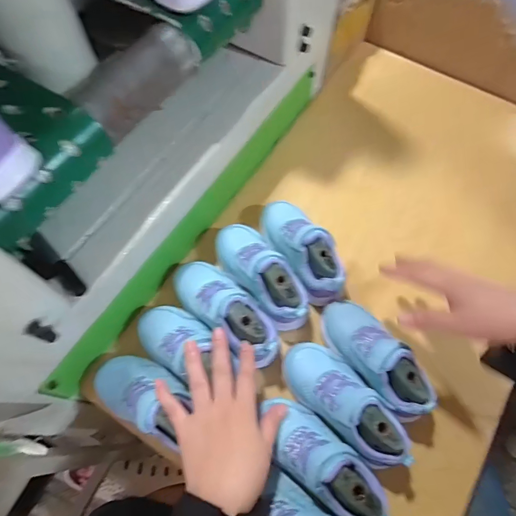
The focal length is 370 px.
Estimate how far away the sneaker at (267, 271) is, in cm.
49.5
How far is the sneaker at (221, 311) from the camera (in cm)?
47.5
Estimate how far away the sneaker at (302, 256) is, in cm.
52.3
